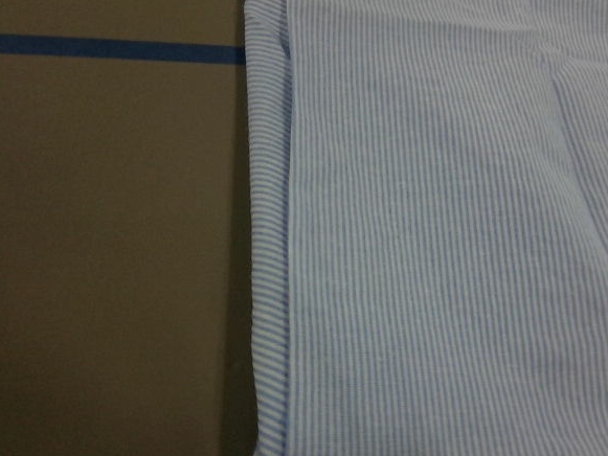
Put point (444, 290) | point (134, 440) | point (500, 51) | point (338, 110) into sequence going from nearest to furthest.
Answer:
point (134, 440) → point (444, 290) → point (338, 110) → point (500, 51)

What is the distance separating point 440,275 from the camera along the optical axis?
0.183 metres

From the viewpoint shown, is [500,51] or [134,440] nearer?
[134,440]

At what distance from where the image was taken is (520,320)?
0.592ft

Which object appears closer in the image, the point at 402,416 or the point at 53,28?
the point at 402,416

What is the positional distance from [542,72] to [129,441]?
0.233 m

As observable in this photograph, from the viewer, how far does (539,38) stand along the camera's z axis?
24.0cm

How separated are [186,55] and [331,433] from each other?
164mm

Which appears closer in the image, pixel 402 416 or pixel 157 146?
pixel 402 416

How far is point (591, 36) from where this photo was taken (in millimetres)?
252

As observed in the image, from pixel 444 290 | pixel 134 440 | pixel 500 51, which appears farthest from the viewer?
pixel 500 51

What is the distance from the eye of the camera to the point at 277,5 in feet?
0.732

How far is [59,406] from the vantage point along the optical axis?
157mm

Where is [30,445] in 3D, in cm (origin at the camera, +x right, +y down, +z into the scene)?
(-8.5, 6.8, 15.2)

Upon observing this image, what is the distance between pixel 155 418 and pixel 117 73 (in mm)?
138

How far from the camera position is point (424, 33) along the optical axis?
226 mm

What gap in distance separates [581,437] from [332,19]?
0.196 meters

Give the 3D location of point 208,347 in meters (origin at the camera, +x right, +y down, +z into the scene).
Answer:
(-0.033, 0.042, 0.171)

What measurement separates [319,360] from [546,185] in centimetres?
12.1

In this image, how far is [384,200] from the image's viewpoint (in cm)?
19.2

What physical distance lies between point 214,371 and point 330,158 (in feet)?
0.302

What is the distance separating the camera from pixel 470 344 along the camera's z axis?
17.5 centimetres

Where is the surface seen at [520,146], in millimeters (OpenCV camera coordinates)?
(93, -35, 207)
